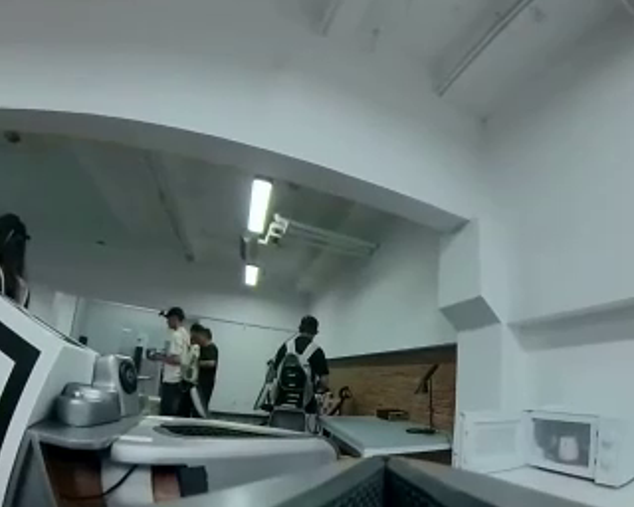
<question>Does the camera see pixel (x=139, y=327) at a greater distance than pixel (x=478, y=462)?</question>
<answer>yes</answer>
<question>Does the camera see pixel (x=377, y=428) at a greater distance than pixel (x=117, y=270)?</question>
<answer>no</answer>
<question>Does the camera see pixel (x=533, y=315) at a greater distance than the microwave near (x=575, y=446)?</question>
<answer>yes</answer>
